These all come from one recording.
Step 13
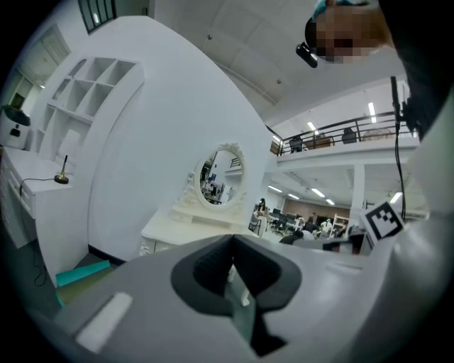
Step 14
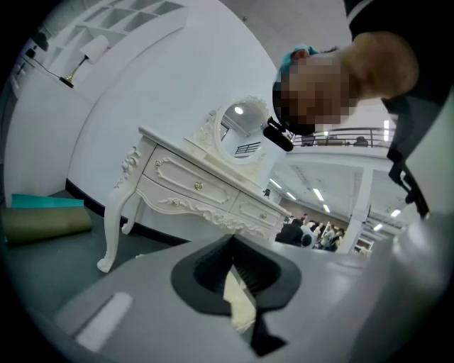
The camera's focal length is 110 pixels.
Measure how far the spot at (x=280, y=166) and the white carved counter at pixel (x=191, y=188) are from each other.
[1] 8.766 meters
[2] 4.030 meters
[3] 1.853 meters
[2] 4.030 meters
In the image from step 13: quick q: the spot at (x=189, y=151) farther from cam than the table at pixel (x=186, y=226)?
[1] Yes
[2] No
[1] Yes
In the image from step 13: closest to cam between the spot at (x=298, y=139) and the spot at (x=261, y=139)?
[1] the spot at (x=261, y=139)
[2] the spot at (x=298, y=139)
[1] the spot at (x=261, y=139)
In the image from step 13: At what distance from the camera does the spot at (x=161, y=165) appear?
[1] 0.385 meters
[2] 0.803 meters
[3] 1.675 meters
[2] 0.803 meters
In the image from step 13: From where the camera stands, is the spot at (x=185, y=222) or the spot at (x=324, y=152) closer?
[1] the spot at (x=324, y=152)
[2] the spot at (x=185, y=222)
[2] the spot at (x=185, y=222)
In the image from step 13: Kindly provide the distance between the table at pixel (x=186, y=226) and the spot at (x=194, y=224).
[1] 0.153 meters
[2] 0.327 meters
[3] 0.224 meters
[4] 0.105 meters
[4] 0.105 meters
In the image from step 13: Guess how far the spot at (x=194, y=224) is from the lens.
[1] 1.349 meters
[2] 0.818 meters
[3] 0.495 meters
[2] 0.818 meters
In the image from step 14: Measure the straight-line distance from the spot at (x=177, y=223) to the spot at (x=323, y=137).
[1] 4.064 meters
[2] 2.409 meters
[1] 4.064 meters
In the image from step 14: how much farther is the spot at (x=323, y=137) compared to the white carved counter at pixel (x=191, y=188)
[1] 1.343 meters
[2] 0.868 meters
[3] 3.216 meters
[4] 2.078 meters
[4] 2.078 meters
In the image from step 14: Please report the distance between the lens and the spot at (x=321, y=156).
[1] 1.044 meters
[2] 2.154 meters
[2] 2.154 meters
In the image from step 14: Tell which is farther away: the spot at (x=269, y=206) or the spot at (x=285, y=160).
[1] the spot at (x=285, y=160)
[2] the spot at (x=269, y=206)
[1] the spot at (x=285, y=160)
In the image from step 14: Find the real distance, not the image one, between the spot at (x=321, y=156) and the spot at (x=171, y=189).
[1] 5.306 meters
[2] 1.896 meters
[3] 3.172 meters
[3] 3.172 meters
